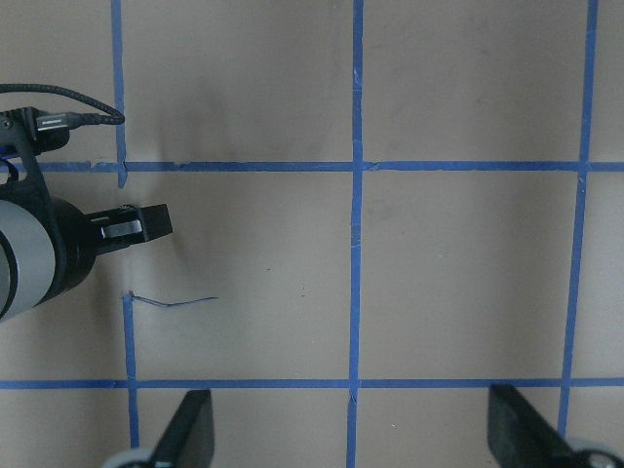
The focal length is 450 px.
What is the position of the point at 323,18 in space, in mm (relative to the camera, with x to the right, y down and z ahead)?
(5, -216, 456)

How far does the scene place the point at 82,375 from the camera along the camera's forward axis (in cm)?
50.0

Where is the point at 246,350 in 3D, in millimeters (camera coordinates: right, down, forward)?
(-79, 132, 498)

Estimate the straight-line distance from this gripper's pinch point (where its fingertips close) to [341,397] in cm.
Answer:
37.0

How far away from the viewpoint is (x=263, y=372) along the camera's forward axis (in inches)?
19.76

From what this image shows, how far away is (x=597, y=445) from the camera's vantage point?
0.517 metres

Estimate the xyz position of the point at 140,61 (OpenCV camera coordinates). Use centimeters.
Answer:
(-18.0, -17.3, 45.9)

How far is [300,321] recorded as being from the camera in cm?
49.5

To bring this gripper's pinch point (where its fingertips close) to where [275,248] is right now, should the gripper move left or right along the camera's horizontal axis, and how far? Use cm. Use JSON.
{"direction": "left", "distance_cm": 5.6}

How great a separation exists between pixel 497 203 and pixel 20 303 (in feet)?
1.423

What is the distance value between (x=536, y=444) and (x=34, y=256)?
0.291 metres

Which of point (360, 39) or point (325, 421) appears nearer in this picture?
point (360, 39)

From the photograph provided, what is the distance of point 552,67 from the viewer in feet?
1.523

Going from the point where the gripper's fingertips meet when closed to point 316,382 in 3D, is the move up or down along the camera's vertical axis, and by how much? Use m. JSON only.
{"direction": "down", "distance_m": 0.110}

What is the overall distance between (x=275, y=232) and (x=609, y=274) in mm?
368

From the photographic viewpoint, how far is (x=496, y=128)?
47.1 centimetres

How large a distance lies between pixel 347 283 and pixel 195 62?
27.9 cm

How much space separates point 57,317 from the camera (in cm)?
49.1

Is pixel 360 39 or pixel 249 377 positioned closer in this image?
pixel 360 39

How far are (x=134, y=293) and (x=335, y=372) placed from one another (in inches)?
9.35

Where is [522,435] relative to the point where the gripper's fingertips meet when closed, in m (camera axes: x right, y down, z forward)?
(0.045, -0.005, -0.038)

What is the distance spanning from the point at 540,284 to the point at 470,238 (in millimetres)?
94

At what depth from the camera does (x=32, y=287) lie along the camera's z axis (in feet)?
0.932

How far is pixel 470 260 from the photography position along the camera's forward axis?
489mm
